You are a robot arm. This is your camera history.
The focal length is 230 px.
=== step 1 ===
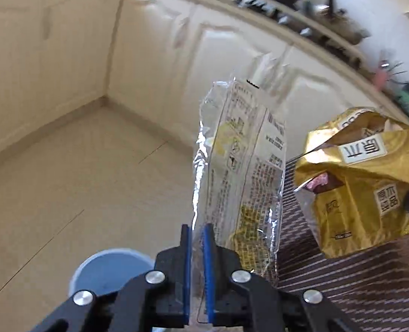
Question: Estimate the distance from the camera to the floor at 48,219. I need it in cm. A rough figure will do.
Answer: 72 cm.

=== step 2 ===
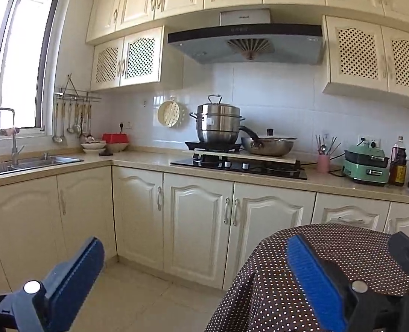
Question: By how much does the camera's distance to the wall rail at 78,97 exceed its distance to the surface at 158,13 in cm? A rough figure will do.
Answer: 34 cm.

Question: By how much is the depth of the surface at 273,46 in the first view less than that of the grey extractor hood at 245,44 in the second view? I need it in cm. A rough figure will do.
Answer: 53 cm.

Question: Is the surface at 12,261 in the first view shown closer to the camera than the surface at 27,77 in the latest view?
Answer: Yep.

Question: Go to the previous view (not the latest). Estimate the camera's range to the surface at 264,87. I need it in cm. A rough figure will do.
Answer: 85 cm.

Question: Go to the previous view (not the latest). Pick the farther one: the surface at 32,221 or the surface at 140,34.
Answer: The surface at 140,34.

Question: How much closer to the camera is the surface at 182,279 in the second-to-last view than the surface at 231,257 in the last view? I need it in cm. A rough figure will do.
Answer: 112 cm.

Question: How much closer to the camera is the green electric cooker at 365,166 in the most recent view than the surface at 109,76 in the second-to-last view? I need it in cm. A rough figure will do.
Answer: 18 cm.

